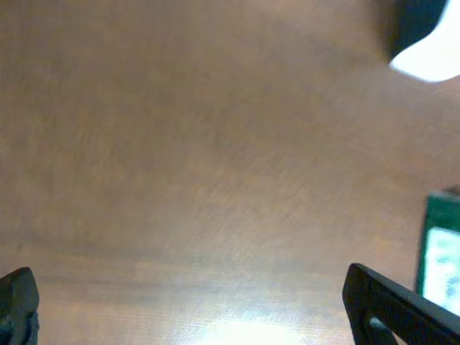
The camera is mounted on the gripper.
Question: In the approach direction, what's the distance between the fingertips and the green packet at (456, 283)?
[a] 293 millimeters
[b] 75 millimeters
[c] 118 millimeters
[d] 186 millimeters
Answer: [d] 186 millimeters

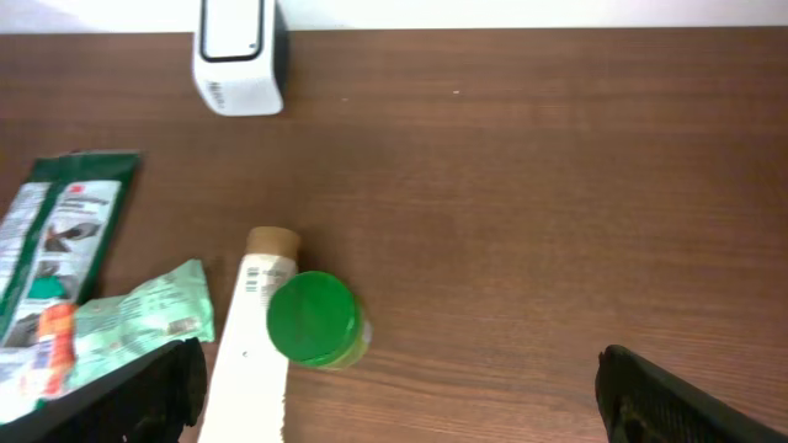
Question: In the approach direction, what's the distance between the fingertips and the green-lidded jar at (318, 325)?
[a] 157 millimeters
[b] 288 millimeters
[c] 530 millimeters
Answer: [a] 157 millimeters

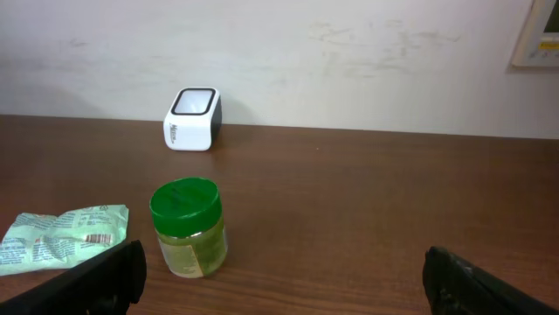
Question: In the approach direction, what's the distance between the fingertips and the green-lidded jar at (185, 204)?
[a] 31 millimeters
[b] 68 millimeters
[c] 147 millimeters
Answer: [c] 147 millimeters

